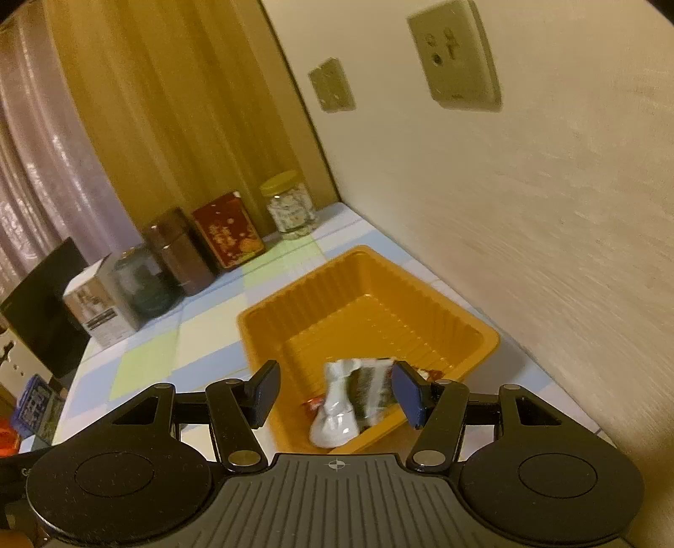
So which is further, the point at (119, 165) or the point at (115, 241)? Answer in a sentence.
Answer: From the camera's viewpoint, the farther of the point at (119, 165) and the point at (115, 241) is the point at (115, 241).
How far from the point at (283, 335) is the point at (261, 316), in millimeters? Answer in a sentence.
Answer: As the crow flies, the point at (261, 316) to the point at (283, 335) is 43 mm.
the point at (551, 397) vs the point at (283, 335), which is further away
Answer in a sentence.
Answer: Between the point at (551, 397) and the point at (283, 335), the object deeper in the scene is the point at (283, 335).
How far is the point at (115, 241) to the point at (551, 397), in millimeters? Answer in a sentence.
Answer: The point at (115, 241) and the point at (551, 397) are 1824 mm apart.
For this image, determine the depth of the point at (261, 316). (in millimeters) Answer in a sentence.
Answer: Judging by eye, the point at (261, 316) is 431 mm from the camera.
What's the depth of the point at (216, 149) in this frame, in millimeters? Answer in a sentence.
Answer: The point at (216, 149) is at a depth of 651 mm.
